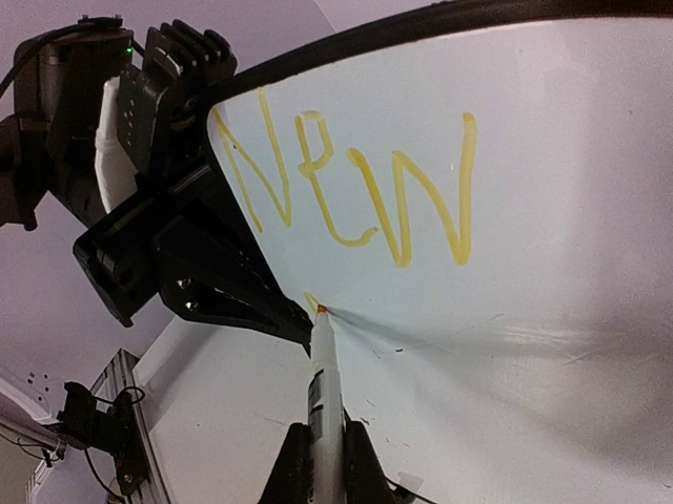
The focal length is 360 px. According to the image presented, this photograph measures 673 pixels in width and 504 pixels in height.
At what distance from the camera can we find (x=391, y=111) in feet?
0.22

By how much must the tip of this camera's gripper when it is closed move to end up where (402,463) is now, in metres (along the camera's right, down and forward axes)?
(0.047, 0.091, 0.119)

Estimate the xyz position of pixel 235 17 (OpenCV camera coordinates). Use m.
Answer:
(-0.166, -0.419, 0.536)

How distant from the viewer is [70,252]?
0.52 m

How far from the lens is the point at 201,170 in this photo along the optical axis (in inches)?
6.40

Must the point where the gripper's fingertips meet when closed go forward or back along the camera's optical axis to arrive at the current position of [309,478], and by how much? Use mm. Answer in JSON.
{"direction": "back", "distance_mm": 22}

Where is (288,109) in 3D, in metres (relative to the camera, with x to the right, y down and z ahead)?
(-0.010, -0.036, 0.085)

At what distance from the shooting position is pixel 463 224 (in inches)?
2.90

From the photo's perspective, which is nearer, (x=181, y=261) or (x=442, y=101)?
(x=442, y=101)

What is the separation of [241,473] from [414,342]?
35.9cm

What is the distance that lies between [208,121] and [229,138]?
11mm

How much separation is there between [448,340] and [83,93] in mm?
203

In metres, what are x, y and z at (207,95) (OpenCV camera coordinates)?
(-0.038, -0.049, 0.102)

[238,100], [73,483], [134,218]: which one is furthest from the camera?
[73,483]

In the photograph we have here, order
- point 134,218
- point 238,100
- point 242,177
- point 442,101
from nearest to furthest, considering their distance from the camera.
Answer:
point 442,101 < point 238,100 < point 242,177 < point 134,218

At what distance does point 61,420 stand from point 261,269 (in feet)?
1.47

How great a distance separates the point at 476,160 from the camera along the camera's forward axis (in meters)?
0.06

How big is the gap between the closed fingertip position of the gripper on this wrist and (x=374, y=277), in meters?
0.05

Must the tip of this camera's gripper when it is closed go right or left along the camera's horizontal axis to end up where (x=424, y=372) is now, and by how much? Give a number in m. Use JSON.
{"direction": "right", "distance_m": 0.033}

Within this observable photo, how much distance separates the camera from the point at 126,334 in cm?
62.3

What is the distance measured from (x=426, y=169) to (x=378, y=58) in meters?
0.03

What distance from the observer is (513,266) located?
0.07 metres

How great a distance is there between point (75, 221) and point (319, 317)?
0.56 meters

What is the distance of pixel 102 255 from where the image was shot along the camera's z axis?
131 mm

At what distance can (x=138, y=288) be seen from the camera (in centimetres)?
15.2

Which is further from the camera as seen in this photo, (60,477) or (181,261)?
(60,477)

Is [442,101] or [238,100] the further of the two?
[238,100]
